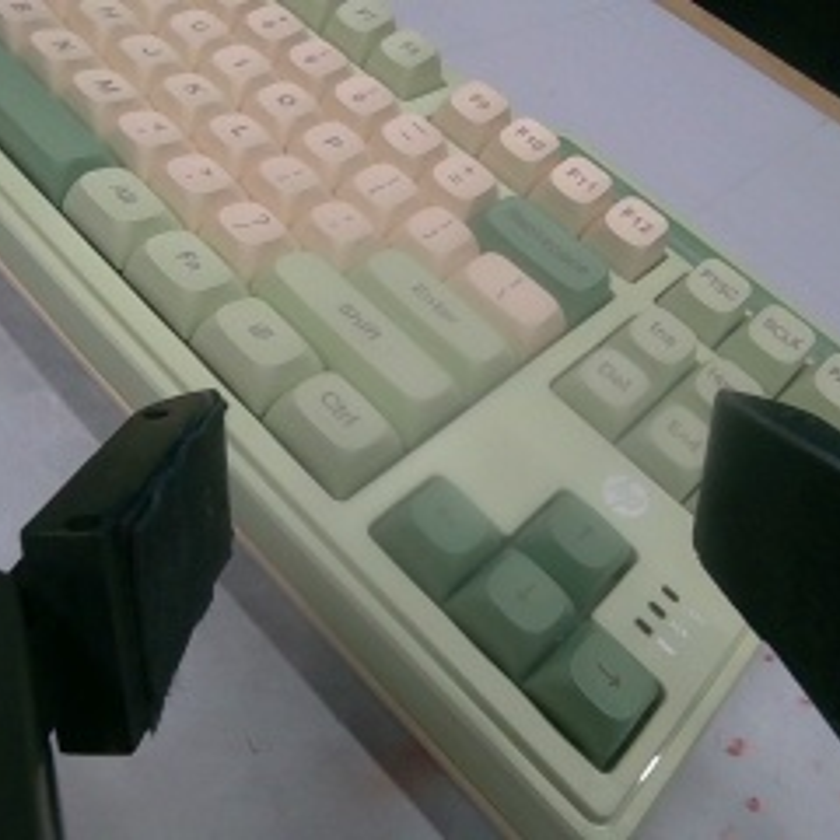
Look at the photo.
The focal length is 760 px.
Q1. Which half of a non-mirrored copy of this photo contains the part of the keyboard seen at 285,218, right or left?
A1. left

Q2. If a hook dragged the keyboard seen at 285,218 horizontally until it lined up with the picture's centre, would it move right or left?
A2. right

